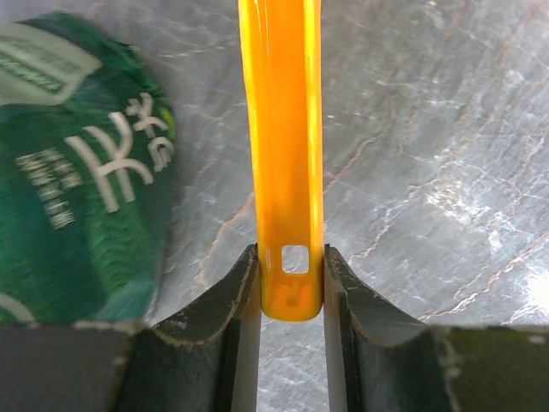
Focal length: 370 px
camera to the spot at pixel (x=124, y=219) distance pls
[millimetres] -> The depth is 144 mm.
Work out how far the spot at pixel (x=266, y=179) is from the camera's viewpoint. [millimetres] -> I'd say 120 mm.
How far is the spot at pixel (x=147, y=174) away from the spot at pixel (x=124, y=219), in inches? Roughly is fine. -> Just about 1 in.
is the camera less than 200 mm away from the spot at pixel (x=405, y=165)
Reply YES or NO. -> YES
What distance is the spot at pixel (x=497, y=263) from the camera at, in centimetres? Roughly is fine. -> The spot at pixel (x=497, y=263) sits about 17 cm away.
